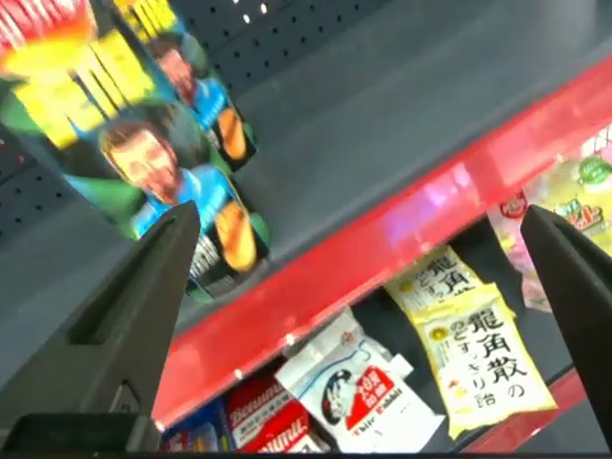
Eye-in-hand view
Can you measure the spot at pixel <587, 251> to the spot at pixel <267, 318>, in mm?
176
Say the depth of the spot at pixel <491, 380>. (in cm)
52.1
